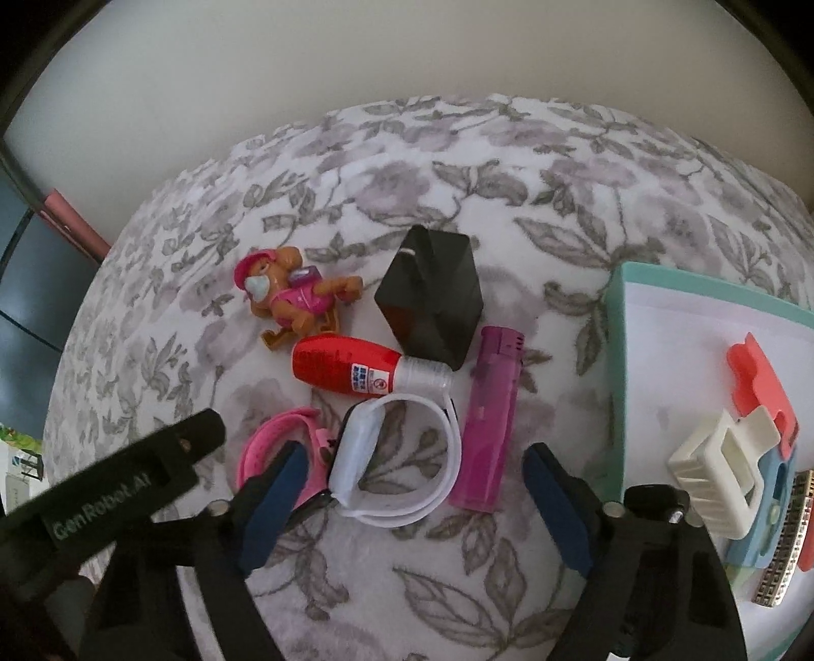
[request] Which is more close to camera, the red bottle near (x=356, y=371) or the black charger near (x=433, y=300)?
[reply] The nearer one is the black charger.
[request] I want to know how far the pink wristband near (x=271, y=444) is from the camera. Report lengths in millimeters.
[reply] 144 millimeters, roughly.
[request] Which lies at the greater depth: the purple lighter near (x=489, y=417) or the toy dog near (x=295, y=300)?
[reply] That would be the toy dog.
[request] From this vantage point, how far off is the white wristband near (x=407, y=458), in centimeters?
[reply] It's roughly 13.4 centimeters from the lens.
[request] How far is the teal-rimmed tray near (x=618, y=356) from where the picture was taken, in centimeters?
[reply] Approximately 10.7 centimeters.
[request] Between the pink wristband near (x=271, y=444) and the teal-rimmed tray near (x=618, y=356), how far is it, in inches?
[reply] Approximately 6.5 inches.
